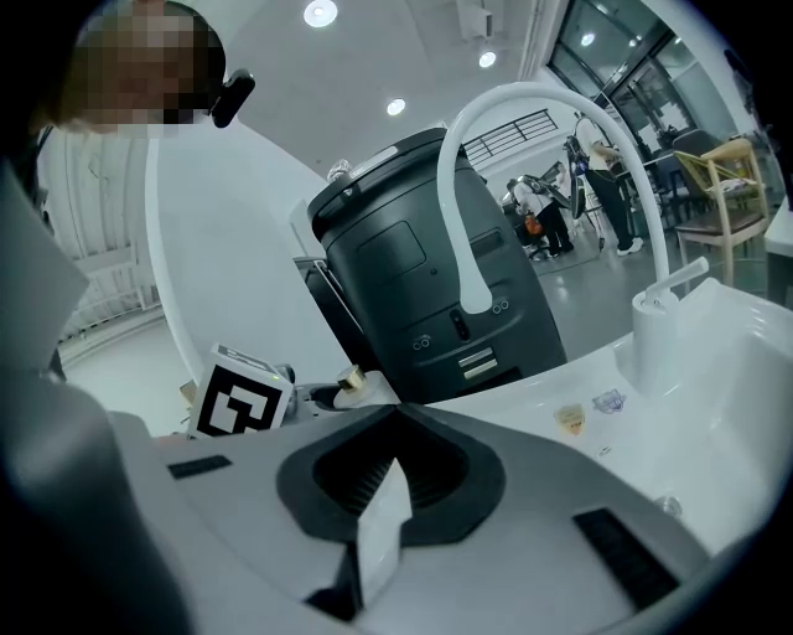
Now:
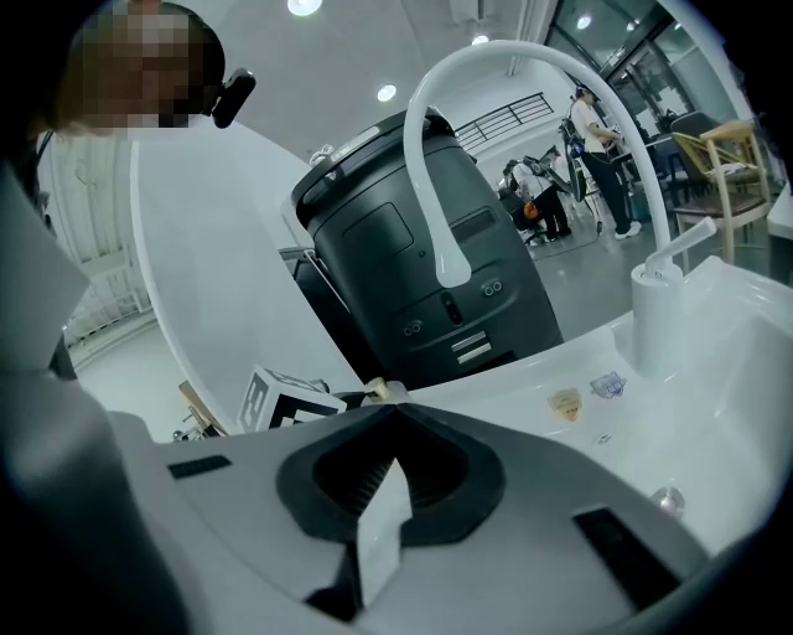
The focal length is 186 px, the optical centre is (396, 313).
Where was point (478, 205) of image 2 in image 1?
[489, 226]
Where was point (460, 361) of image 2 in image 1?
[466, 376]
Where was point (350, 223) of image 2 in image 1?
[364, 239]
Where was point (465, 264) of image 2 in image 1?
[485, 289]
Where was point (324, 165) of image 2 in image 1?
[341, 181]
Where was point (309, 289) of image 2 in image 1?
[319, 299]
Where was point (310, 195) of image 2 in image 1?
[326, 209]
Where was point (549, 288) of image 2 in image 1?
[552, 303]
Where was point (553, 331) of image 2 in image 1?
[557, 348]
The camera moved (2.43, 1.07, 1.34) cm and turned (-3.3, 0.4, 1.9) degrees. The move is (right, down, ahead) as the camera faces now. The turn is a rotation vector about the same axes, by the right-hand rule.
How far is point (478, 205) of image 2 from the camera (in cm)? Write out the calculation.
Match in image 1: (489, 226)
Lens distortion: too large to triangulate
Estimated depth ≈ 39.4 cm
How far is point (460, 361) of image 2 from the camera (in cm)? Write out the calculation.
Match in image 1: (466, 376)
Lens distortion: small
Without the rotation = (466, 376) rotated by (3.3, -0.4, -1.9) degrees = (465, 362)
Shift in x = 465 - 460 = 5 px, too small to triangulate
Estimated depth ≈ 49.2 cm
